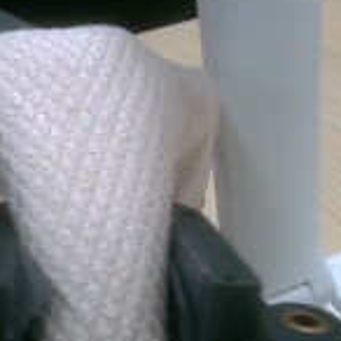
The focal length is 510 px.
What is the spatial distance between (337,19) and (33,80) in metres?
0.483

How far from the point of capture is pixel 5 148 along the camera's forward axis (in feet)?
0.282

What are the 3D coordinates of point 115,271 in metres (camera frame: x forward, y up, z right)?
(0.079, -0.016, -0.009)

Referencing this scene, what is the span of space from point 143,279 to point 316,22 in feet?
0.403

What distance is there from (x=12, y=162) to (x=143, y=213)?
0.079ft

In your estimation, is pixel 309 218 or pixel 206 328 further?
pixel 309 218

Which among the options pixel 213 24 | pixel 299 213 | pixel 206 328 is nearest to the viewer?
pixel 206 328

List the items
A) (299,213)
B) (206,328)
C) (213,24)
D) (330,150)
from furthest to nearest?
(330,150) > (299,213) > (213,24) > (206,328)

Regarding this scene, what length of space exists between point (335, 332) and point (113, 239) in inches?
1.30

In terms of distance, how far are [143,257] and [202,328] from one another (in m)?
0.015

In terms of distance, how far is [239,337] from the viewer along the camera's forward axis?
75 millimetres

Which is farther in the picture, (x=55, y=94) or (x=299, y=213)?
(x=299, y=213)

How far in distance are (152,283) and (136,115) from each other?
0.029m

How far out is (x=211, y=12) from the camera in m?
0.172

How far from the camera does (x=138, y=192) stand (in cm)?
8.5

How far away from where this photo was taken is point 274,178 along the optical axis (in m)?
0.185

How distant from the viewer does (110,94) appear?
91mm

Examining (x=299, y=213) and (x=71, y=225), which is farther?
(x=299, y=213)

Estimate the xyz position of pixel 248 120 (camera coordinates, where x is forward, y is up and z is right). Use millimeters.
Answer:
(178, 16, 24)

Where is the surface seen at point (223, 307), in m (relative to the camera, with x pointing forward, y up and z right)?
(0.074, -0.019, 0.007)

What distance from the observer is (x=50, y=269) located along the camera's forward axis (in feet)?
0.253

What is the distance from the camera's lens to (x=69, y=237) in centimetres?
8.0

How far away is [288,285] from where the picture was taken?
0.667 feet
